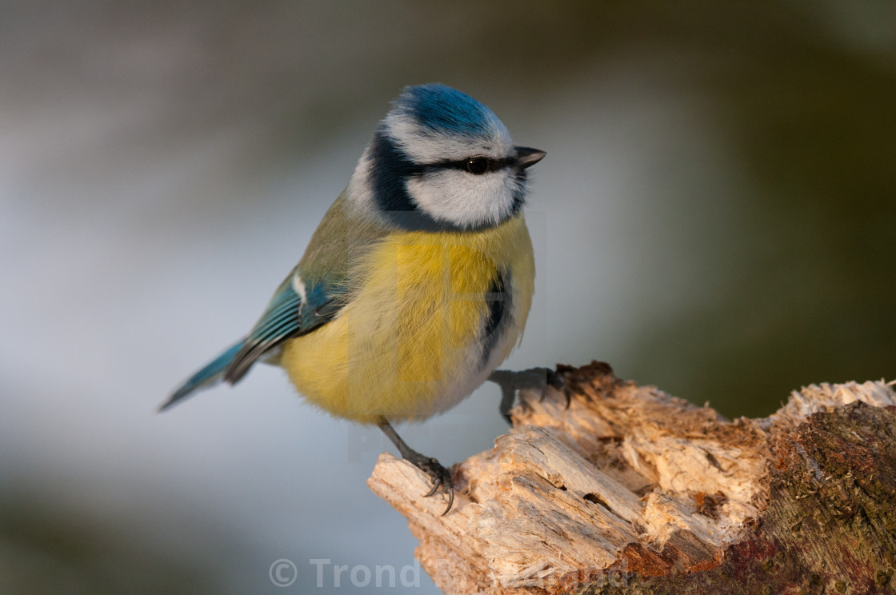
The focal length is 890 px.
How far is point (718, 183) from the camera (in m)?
0.223
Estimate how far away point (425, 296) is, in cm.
16.6
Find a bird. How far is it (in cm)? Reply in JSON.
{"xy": [407, 277], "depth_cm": 16.8}
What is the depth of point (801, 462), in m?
0.133
